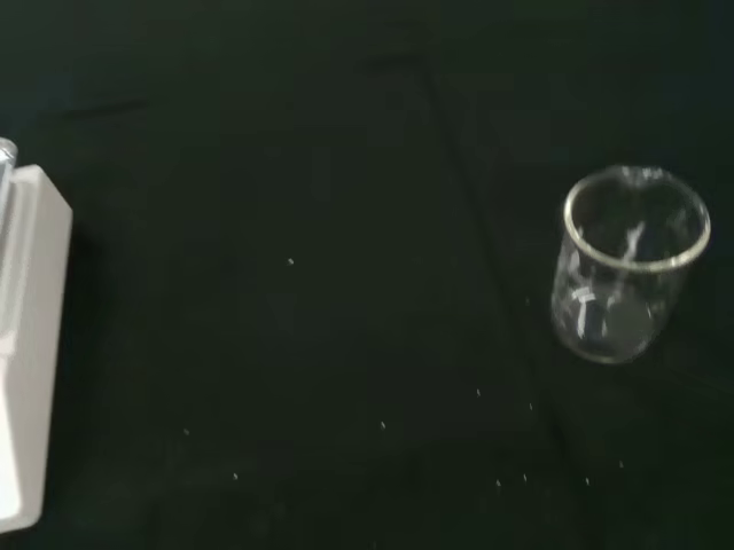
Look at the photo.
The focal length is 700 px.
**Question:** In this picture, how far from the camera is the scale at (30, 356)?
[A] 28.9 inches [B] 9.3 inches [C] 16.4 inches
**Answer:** [C]

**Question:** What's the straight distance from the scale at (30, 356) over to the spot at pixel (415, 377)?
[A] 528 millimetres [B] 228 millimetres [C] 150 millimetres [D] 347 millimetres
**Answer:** [B]

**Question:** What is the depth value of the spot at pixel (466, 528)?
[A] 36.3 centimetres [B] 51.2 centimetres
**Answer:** [A]

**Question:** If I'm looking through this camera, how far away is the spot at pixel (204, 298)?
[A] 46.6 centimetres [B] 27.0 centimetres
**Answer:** [A]

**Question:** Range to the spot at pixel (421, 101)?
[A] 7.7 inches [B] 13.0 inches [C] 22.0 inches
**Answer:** [C]

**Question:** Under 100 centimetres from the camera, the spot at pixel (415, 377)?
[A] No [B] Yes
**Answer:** [B]

